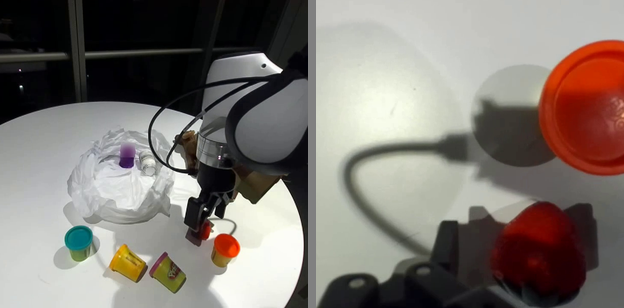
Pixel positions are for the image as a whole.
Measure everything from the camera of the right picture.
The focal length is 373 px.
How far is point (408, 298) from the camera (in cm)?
11.0
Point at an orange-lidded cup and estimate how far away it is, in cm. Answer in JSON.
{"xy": [606, 109], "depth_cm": 14.6}
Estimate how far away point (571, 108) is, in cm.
14.5
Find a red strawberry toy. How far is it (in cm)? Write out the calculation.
Location: (539, 251)
Opposite edges: (507, 224), (577, 294)
Size in the image = √((577 - 507)² + (294 - 224)²) = 99 px
Physical size ≈ 4.5 cm
Distance = focal length · physical size / size in the image = 373 · 4.5 / 99 = 17.0 cm
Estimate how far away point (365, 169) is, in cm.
19.6
